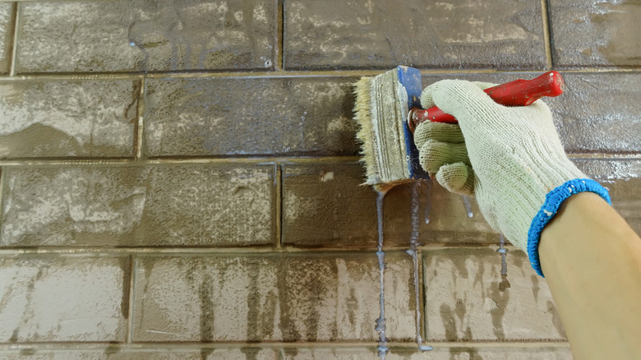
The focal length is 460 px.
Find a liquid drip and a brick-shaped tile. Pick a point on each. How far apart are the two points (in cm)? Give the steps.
Liquid drip: pixel (415, 260), depth ≈ 44.1 cm
Brick-shaped tile: pixel (272, 298), depth ≈ 43.3 cm
Offset in the image plane ≈ 13.9 cm
Depth offset = 44.1 − 43.3 = 0.8 cm
Distance = √(offset in the image plane² + depth offset²) = √(13.9² + 0.8²) = 13.9 cm
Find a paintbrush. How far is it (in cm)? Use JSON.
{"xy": [405, 113], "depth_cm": 40.4}
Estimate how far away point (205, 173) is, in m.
0.453
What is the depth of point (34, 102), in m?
0.466
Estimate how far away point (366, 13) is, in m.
0.472
